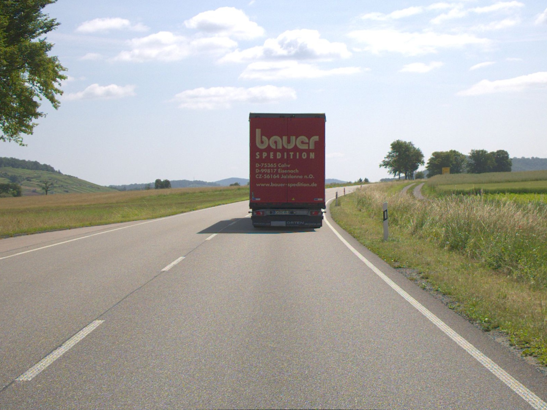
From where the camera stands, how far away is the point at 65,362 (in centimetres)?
1020

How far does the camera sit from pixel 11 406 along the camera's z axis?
26.7ft

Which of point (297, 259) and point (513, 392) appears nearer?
point (513, 392)

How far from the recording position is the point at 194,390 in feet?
29.0

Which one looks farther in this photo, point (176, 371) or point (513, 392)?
point (176, 371)

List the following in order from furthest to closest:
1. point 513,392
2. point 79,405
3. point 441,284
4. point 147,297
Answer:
1. point 441,284
2. point 147,297
3. point 513,392
4. point 79,405

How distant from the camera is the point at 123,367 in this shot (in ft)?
32.3

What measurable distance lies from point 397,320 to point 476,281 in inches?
218

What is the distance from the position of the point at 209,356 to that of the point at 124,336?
1.63 metres

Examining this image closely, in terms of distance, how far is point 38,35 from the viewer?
120 feet

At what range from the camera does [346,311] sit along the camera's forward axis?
14500mm

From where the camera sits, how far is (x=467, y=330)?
12534 millimetres

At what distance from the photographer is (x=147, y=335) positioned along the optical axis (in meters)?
12.0

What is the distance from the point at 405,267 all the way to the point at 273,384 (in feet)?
43.7

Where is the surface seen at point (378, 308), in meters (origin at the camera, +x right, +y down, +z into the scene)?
(1.32, 1.30, 14.79)

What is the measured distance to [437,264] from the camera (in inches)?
889

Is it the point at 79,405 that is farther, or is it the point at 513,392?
the point at 513,392

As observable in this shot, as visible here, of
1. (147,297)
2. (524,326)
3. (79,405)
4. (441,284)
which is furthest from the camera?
(441,284)

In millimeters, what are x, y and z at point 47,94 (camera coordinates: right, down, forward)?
(-8153, -3958, 42222)

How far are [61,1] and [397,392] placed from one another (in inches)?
1130

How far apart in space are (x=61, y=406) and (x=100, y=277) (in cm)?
1126

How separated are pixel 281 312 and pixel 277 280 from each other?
4.78 m

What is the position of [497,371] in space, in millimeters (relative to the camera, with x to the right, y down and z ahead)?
(1866, 1384, 9754)
